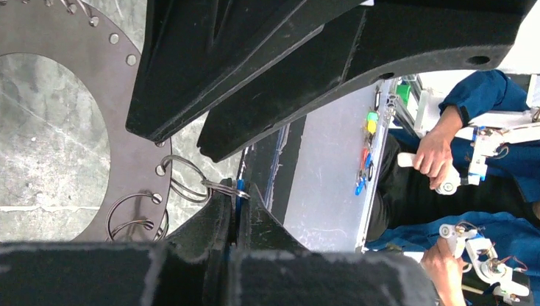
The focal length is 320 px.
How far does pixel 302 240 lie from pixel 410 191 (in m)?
0.730

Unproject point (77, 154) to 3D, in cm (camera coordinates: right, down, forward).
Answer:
(-13.2, 0.1, 21.0)

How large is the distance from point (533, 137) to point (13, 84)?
1141 millimetres

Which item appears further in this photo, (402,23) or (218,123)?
(218,123)

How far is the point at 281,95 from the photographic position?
12.6 centimetres

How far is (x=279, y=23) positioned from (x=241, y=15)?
1.4 cm

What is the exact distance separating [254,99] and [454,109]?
95.0cm

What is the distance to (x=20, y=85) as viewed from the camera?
0.177m

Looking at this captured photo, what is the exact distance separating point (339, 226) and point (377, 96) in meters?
0.296

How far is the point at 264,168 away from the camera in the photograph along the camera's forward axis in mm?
395

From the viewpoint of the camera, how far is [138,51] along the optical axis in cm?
23.4

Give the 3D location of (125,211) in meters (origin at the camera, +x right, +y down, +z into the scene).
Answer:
(-0.116, 0.047, 0.248)

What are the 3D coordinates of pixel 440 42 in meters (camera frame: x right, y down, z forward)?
(0.057, -0.037, 0.109)

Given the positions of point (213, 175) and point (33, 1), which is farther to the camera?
point (213, 175)

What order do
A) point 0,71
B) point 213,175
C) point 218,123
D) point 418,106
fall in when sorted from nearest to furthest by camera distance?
point 218,123 → point 0,71 → point 213,175 → point 418,106

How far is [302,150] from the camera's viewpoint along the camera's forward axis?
1.532ft

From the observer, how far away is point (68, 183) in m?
0.208

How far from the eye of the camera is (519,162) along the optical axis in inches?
37.33

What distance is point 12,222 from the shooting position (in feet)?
0.605

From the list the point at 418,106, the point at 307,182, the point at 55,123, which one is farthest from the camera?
the point at 418,106

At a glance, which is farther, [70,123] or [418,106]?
[418,106]

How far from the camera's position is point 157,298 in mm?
34

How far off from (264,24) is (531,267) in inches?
45.18
